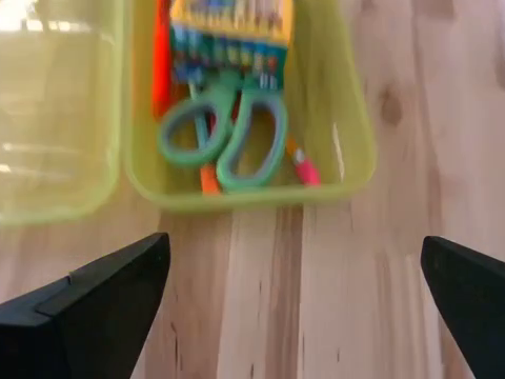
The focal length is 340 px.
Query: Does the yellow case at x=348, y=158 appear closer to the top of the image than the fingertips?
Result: Yes.
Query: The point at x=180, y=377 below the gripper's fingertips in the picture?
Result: Yes.
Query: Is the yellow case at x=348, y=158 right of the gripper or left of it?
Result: Right.
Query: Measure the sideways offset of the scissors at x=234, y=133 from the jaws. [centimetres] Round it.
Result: 3cm left.
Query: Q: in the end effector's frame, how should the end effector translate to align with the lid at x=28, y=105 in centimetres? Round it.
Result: 17cm left, 3cm up.
